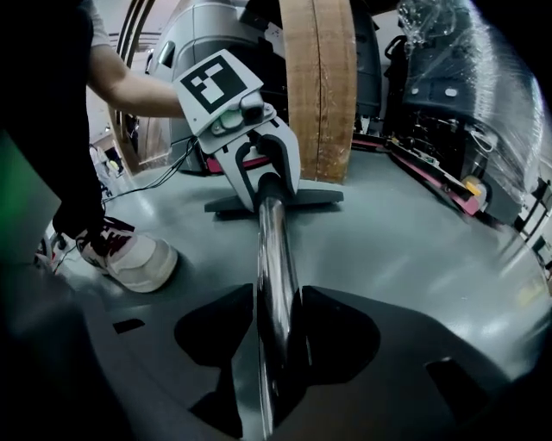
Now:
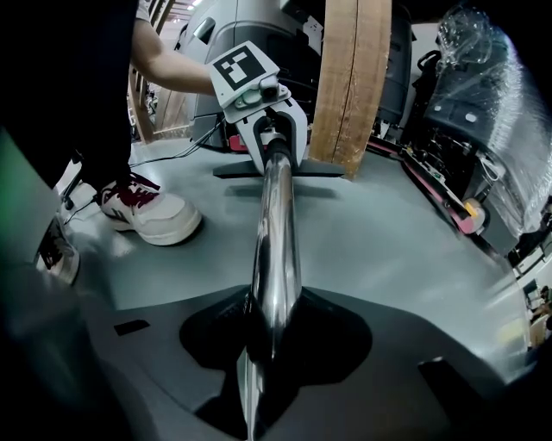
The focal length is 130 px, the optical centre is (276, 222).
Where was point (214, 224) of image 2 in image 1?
[192, 264]
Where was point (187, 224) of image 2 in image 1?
[161, 270]
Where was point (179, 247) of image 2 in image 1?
[159, 293]
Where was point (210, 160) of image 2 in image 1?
[194, 186]
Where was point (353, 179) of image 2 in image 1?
[343, 182]
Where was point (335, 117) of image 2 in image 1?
[311, 118]
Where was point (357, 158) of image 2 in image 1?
[344, 158]
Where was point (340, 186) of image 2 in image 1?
hidden
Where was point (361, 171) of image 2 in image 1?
[351, 172]
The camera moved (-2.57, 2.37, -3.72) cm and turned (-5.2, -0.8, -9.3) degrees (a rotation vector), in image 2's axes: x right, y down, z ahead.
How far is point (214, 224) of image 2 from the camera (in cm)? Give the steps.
Same point in image 1: (192, 264)
Lens distortion: too large to triangulate
Depth ≈ 22.9 cm
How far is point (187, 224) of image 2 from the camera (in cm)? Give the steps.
Same point in image 1: (161, 270)
Lens distortion: too large to triangulate
Depth ≈ 18.9 cm
